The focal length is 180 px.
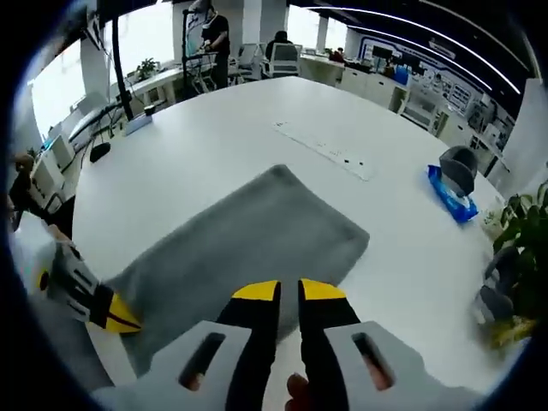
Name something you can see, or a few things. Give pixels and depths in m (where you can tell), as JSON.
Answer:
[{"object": "towel", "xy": [248, 235], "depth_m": 0.224}, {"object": "thin strip", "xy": [321, 150], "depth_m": 0.370}, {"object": "blue packet", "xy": [452, 195]}, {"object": "green plant", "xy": [522, 223]}]

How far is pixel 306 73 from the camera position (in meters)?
2.738

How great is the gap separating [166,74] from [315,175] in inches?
104.79

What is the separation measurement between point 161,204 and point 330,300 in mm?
288

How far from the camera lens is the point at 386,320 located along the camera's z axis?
0.156 meters

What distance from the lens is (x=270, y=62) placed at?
206.8cm

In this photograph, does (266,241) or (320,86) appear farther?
(320,86)

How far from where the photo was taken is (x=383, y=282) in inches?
7.48

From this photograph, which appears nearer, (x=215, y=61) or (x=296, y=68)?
(x=215, y=61)

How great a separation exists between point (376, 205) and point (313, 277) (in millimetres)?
169

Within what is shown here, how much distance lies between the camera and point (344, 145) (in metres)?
0.394

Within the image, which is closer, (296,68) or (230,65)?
(296,68)

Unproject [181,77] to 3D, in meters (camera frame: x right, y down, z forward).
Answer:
(-1.201, -1.437, 1.506)

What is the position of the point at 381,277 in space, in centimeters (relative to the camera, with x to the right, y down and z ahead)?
(12.7, 10.1, 19.5)

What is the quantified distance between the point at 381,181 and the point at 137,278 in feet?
1.426

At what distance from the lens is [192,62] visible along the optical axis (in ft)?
4.794

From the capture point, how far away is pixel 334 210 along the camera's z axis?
261 millimetres

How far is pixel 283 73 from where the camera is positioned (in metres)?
2.248
